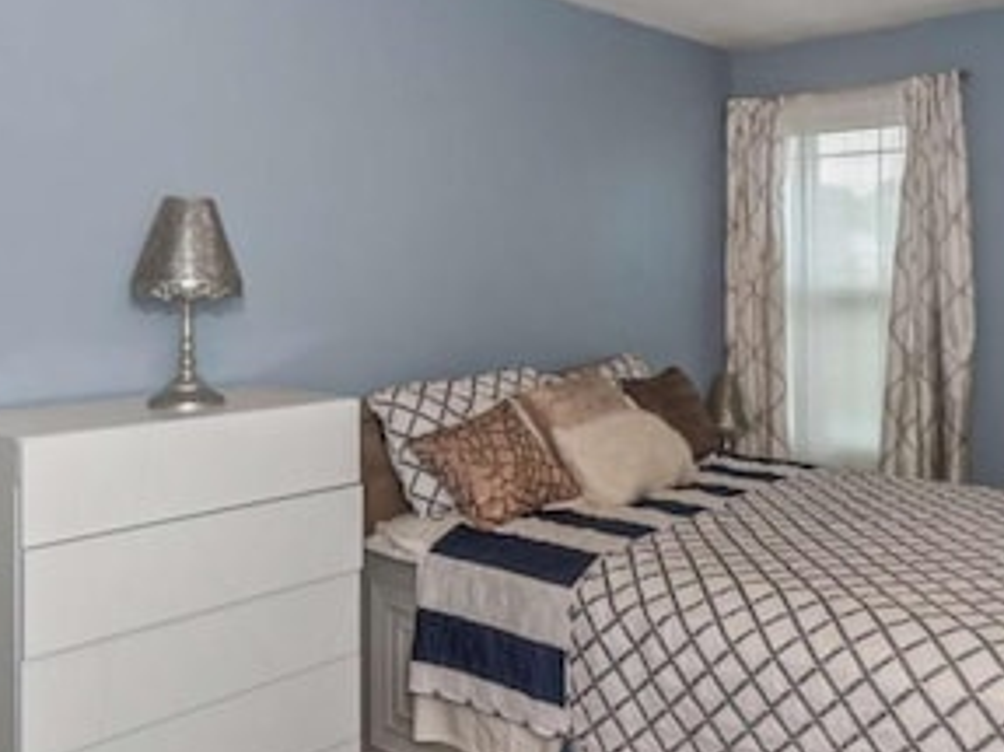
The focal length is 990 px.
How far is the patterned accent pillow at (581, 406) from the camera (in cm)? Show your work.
Opposite edges: (526, 414), (619, 381)
Actual span ≈ 31.4 cm
Span in the image = √((619 - 526)² + (414 - 381)²) = 99 px
Depth = focal length × actual span / span in the image = 990 × 31.4 / 99 = 314.0 cm
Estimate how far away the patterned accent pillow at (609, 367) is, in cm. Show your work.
Opposite edges: (566, 374), (645, 359)
Actual span ≈ 30.6 cm
Span in the image = √((645 - 566)² + (374 - 359)²) = 80 px
Depth = focal length × actual span / span in the image = 990 × 30.6 / 80 = 378.7 cm
